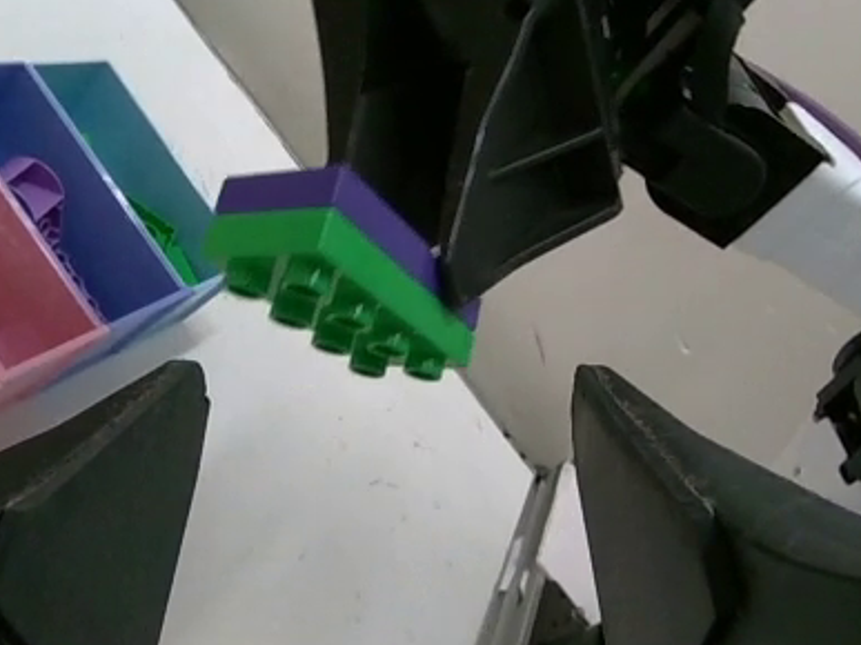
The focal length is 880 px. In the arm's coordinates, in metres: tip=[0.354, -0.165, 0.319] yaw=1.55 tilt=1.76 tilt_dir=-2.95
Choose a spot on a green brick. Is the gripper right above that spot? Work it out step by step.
Green brick: at (359, 321)
Spot straight below the gripper: below the picture
Error right in the picture ≈ 0.003 m
Error up in the picture ≈ 0.032 m
Picture right, in the arm's axes = (cos(yaw), sin(yaw)) = (cos(1.55), sin(1.55)) = (0.021, 1.000)
Picture up, in the arm's axes = (-sin(yaw), cos(yaw)) = (-1.000, 0.021)
Move = error right · picture right + error up · picture up = 0.003 · (0.021, 1.000) + 0.032 · (-1.000, 0.021) = (-0.032, 0.004) m
New position = tip + move = (0.354, -0.165) + (-0.032, 0.004) = (0.322, -0.161) m
Distance to move = √((-0.032)² + 0.004²) = 0.032 m
Lined up (within 0.02 m)? 0.032 ≥ 0.02, so no
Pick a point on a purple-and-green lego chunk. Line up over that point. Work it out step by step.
Purple-and-green lego chunk: at (341, 281)
Spot straight below the gripper: below the picture
Error right in the picture ≈ -0.009 m
Error up in the picture ≈ 0.028 m
Picture right, in the arm's axes = (cos(yaw), sin(yaw)) = (cos(1.55), sin(1.55)) = (0.021, 1.000)
Picture up, in the arm's axes = (-sin(yaw), cos(yaw)) = (-1.000, 0.021)
Move = error right · picture right + error up · picture up = -0.009 · (0.021, 1.000) + 0.028 · (-1.000, 0.021) = (-0.028, -0.008) m
New position = tip + move = (0.354, -0.165) + (-0.028, -0.008) = (0.326, -0.173) m
Distance to move = √((-0.028)² + (-0.008)²) = 0.029 m
Already lined up (within 0.02 m)? 0.029 ≥ 0.02, so no
